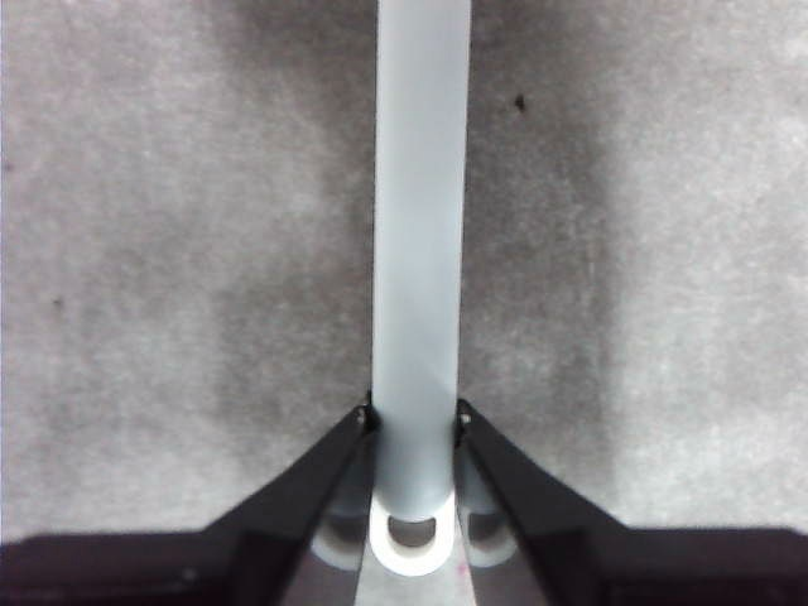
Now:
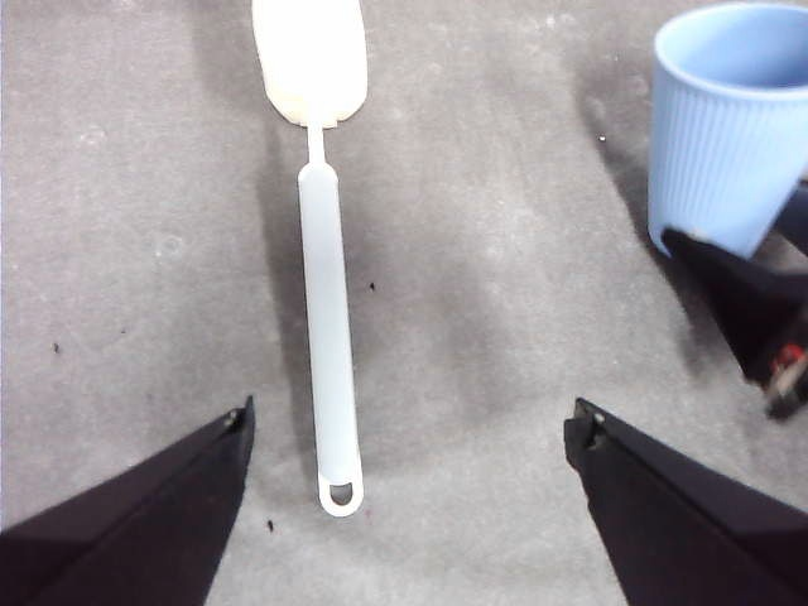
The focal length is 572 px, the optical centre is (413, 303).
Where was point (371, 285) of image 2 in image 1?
[518, 102]
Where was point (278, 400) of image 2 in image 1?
[307, 337]
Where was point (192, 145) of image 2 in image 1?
out of view
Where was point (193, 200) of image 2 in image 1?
out of view
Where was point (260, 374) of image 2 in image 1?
[274, 283]
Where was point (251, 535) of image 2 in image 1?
hidden
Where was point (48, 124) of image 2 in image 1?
out of view
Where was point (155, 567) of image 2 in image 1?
on the gripper
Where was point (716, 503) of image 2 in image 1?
on the gripper
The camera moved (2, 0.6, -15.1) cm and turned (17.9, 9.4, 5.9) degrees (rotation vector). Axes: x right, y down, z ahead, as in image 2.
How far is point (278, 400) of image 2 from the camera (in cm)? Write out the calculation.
In image 1: (307, 337)
Lens distortion: small
Without the rotation = (307, 337) rotated by (-17.9, -9.4, -5.9) degrees = (208, 550)
Shift in y = 550 - 400 = 150 px
Pixels from centre = 550 - 303 = 247 px
Depth = (focal length × move down - pixels from centre × move ahead) / shift = (572 × 0.6 - 247 × (-15.1)) / 150 = (343.2 - (-3729.7)) / 150 = 4072.9 / 150 = 27.2 cm
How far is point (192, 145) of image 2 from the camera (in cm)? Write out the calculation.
In image 1: out of view, so can't triangulate
Depth ≈ 30.3 cm
